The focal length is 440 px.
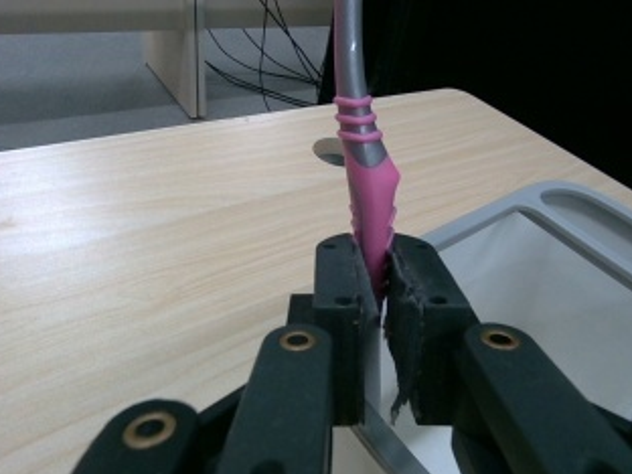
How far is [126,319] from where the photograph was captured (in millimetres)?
232

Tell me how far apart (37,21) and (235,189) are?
1226mm

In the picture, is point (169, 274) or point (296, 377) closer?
point (296, 377)

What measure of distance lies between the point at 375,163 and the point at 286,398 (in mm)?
55

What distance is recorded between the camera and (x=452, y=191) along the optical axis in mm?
377

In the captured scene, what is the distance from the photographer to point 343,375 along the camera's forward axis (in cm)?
7.7

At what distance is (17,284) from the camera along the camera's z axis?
0.781ft

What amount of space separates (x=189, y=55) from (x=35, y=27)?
0.42 m

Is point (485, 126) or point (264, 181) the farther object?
point (485, 126)

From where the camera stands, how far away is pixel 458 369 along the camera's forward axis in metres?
0.07

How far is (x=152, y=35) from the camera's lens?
5.561ft

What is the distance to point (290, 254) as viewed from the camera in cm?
28.7

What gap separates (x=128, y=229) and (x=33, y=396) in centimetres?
11.3

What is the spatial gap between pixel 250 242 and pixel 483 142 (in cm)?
29.4

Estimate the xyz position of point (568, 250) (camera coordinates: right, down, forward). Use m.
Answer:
(0.096, 0.005, 0.162)

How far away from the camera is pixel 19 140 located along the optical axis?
53.18 inches

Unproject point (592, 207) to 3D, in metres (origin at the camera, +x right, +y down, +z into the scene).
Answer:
(0.113, -0.012, 0.173)

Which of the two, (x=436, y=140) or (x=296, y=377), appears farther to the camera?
(x=436, y=140)

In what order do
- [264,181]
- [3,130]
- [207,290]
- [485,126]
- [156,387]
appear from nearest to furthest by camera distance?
[156,387] < [207,290] < [264,181] < [485,126] < [3,130]

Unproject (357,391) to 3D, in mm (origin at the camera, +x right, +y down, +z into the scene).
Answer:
(7, 28, 78)

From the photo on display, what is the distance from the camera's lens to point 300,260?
0.28 metres

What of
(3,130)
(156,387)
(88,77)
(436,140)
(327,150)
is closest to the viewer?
(156,387)

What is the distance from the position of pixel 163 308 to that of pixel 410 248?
178 millimetres
